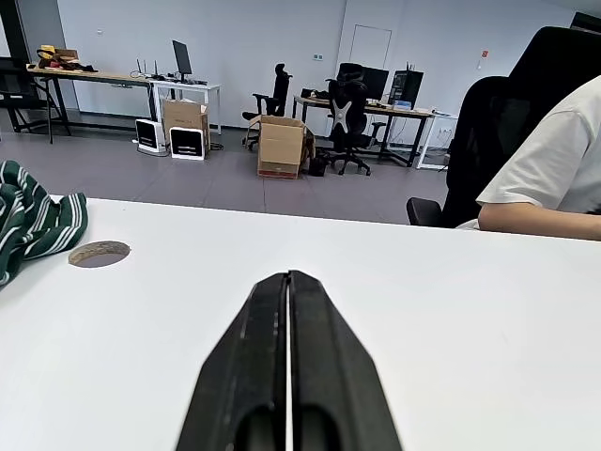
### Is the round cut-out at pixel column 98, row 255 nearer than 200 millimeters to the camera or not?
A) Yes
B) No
B) No

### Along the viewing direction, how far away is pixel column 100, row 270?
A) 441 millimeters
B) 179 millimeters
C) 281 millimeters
C) 281 millimeters

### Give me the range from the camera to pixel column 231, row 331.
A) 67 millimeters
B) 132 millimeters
A) 67 millimeters

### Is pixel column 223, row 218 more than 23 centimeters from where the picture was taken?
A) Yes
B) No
A) Yes

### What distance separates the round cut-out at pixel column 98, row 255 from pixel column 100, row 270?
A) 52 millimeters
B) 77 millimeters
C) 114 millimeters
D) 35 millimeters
D) 35 millimeters

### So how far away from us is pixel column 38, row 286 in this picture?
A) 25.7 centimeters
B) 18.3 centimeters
A) 25.7 centimeters

